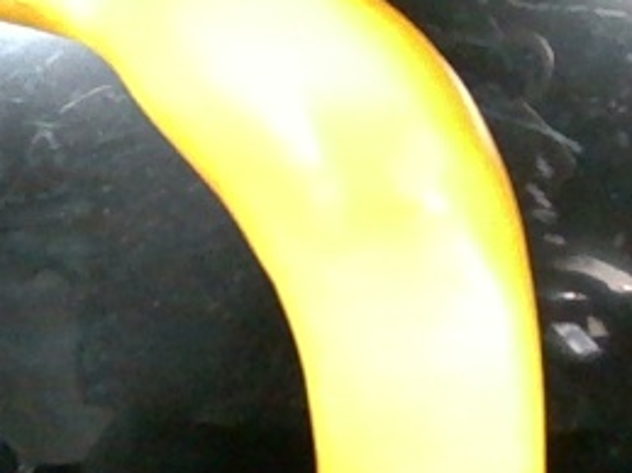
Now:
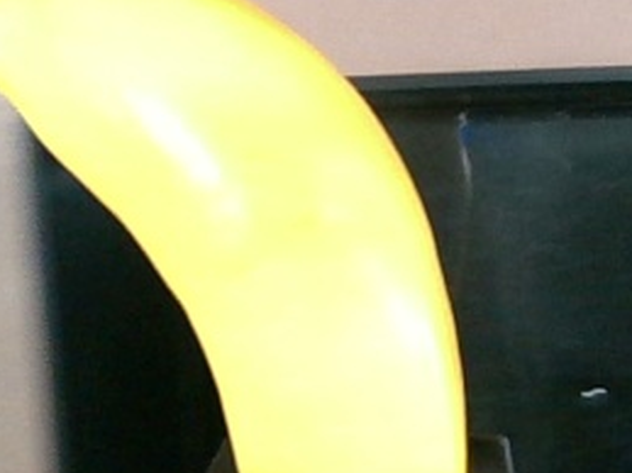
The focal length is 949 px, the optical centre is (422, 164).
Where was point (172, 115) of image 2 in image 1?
moved
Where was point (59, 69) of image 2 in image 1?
moved
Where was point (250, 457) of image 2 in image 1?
moved
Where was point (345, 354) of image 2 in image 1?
moved
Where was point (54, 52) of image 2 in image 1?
moved
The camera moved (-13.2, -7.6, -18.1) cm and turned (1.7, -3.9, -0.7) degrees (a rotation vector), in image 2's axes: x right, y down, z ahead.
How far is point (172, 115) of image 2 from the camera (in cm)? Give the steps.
In image 1: it moved, so can't triangulate
Estimated depth ≈ 13.3 cm
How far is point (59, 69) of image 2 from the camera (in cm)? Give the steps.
In image 1: it moved, so can't triangulate
Estimated depth ≈ 13.9 cm
